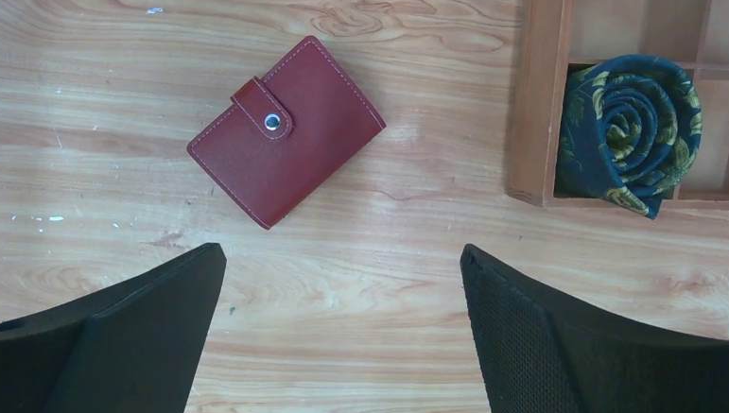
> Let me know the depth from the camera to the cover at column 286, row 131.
Around 24.2 cm
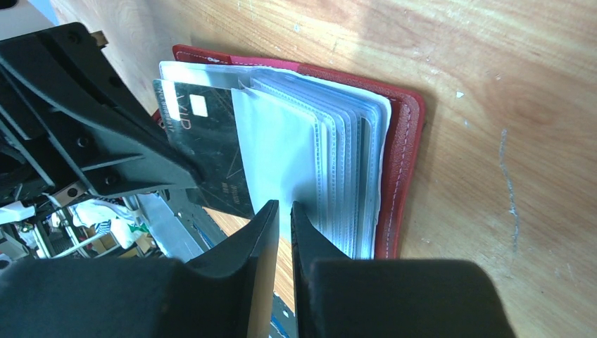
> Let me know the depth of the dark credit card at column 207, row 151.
Around 16.7 cm
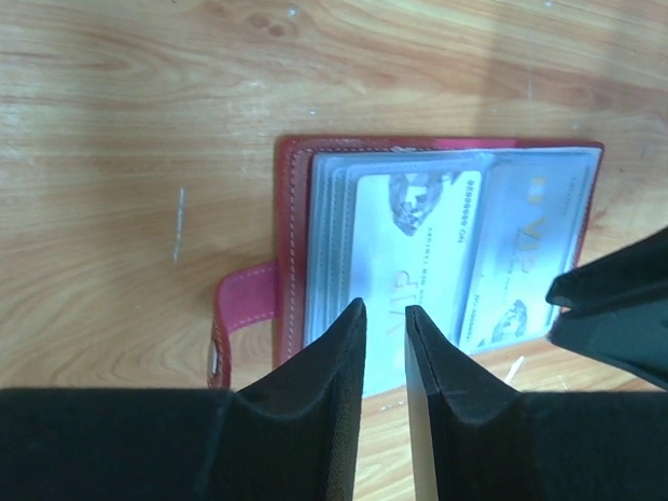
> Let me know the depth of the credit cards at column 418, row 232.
Around 16.8 cm
